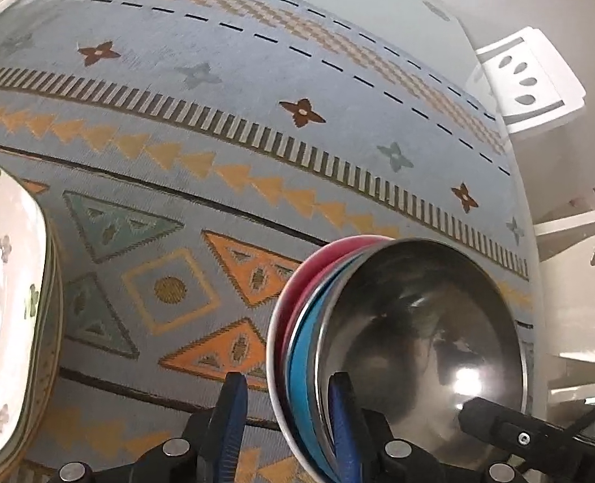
the pink bowl located at 289,307 distance from viewpoint ... 15.3 cm
camera depth of the patterned counter located at 187,143 ... 24.1 cm
farther item, the point at 106,410 vs the point at 499,274 ... The point at 499,274
closer one (the point at 140,65, the point at 520,231) ... The point at 140,65
sensor-to-point at 169,130 distance ... 24.0 cm
